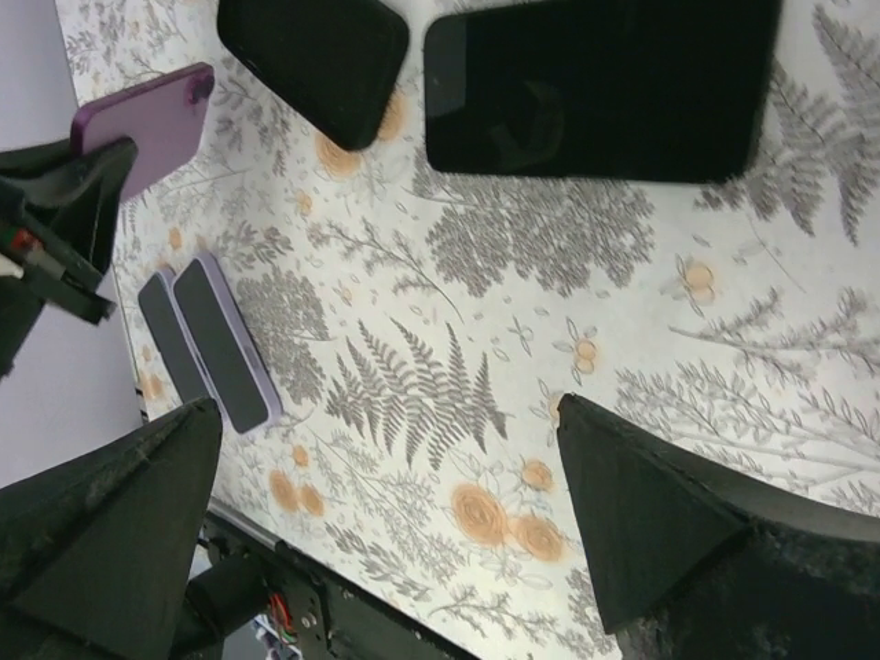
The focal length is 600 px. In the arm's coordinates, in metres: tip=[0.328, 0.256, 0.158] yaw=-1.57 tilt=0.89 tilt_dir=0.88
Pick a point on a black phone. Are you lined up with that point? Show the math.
Black phone: at (322, 48)
Where the gripper would land, going straight down: (637, 287)
Offset right in the image ~ -0.190 m
Offset up in the image ~ 0.106 m
Image right, in the arm's axes = (cos(yaw), sin(yaw)) = (cos(-1.57), sin(-1.57)) = (0.001, -1.000)
Image up, in the arm's axes = (-sin(yaw), cos(yaw)) = (1.000, 0.001)
Move = offset right * image right + offset up * image up = -0.190 * (0.001, -1.000) + 0.106 * (1.000, 0.001) = (0.106, 0.190) m
New position = tip + move = (0.328, 0.256) + (0.106, 0.190) = (0.434, 0.446) m
Distance to move = sqrt(0.106**2 + 0.190**2) = 0.218 m
Lined up (within 0.02 m)? 0.218 >= 0.02, so no
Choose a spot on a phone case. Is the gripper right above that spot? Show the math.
Phone case: at (220, 289)
Where the gripper would land, going straight down: (637, 287)
Offset right in the image ~ -0.324 m
Offset up in the image ~ -0.060 m
Image right, in the arm's axes = (cos(yaw), sin(yaw)) = (cos(-1.57), sin(-1.57)) = (0.001, -1.000)
Image up, in the arm's axes = (-sin(yaw), cos(yaw)) = (1.000, 0.001)
Move = offset right * image right + offset up * image up = -0.324 * (0.001, -1.000) + (-0.060) * (1.000, 0.001) = (-0.060, 0.324) m
New position = tip + move = (0.328, 0.256) + (-0.060, 0.324) = (0.268, 0.580) m
Distance to move = sqrt((-0.060)**2 + 0.324**2) = 0.330 m
Lined up (within 0.02 m)? 0.330 >= 0.02, so no
